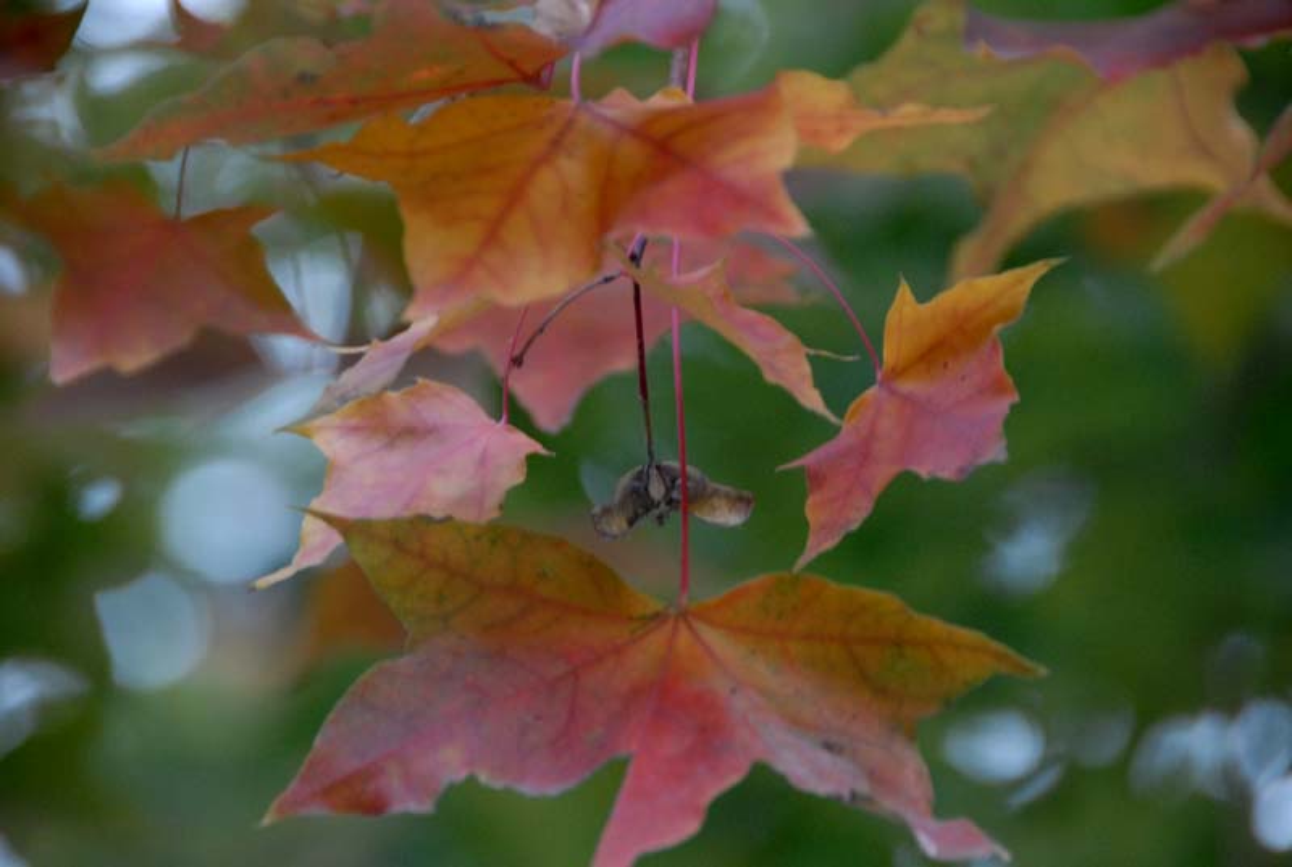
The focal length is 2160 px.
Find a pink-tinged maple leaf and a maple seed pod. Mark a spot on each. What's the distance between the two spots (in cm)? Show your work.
Pink-tinged maple leaf: pixel (635, 691), depth ≈ 31.4 cm
Maple seed pod: pixel (667, 499), depth ≈ 33.1 cm
Difference across the image ≈ 2.8 cm
Depth difference = 33.1 − 31.4 = 1.7 cm
Total distance = √(difference across the image² + depth difference²) = √(2.8² + 1.7²) = 3.3 cm
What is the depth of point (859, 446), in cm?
31.3
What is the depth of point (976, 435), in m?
0.306
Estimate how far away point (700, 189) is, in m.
0.281
